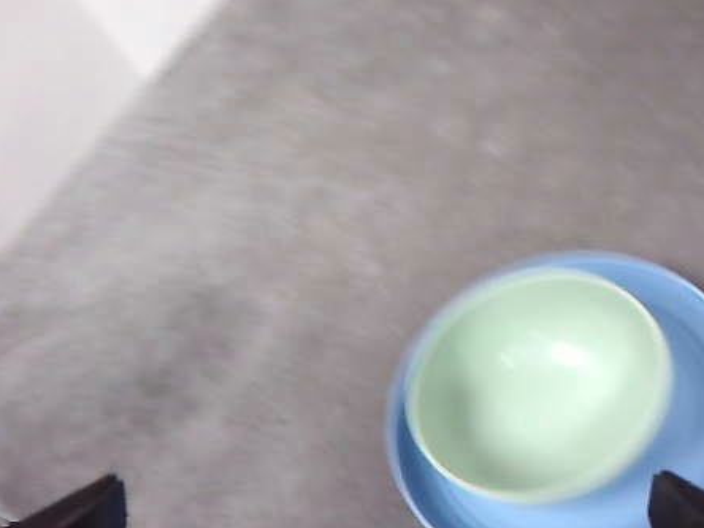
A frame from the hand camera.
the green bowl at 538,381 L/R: Right
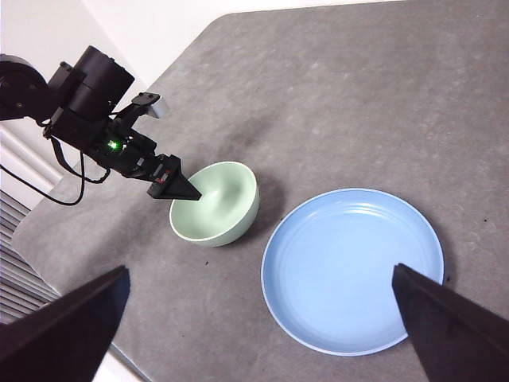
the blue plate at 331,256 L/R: Right
